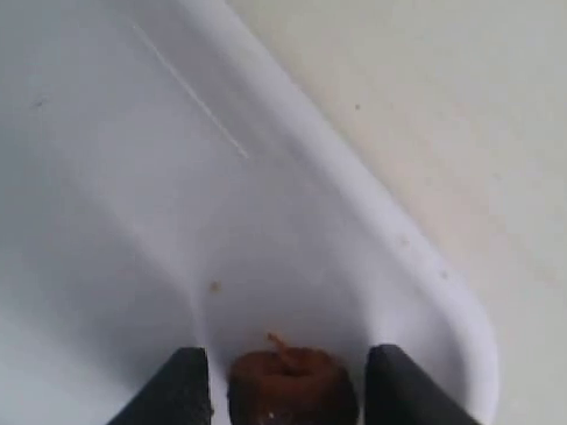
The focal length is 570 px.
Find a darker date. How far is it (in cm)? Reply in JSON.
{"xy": [295, 405], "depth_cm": 10.9}
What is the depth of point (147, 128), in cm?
12.4
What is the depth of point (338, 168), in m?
0.13
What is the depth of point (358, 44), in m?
0.13
